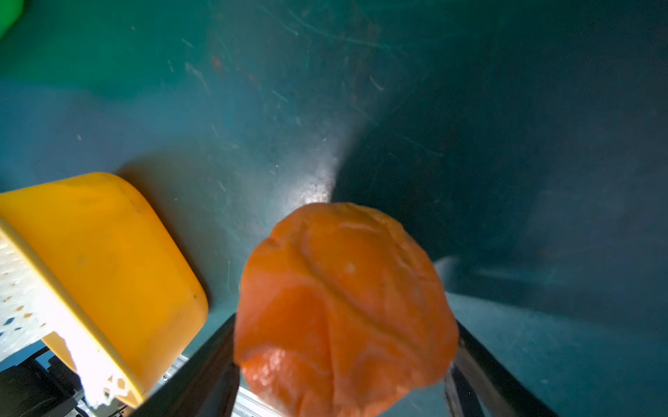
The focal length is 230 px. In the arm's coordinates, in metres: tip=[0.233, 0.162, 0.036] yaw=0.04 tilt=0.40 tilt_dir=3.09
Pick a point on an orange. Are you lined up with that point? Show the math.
Orange: pixel (346, 335)
Where the gripper would land: (360, 273)
Error right in the image ~ 0.011 m (as if seen from straight overhead; perspective puts the point's pixel left of the landing spot)
Error up in the image ~ 0.027 m (as if seen from straight overhead; perspective puts the point's pixel below the landing spot)
Image right, in the arm's axes = (cos(yaw), sin(yaw)) = (cos(0.04), sin(0.04)) = (0.999, 0.040)
Image up, in the arm's axes = (-sin(yaw), cos(yaw)) = (-0.040, 0.999)
Move = error right * image right + error up * image up = 0.011 * (0.999, 0.040) + 0.027 * (-0.040, 0.999) = (0.010, 0.027) m
Goal = tip + move = (0.233, 0.162) + (0.010, 0.027) = (0.243, 0.189) m
Distance to move = sqrt(0.010**2 + 0.027**2) = 0.029 m
Lined up (within 0.02 m)? 0.029 >= 0.02, so no
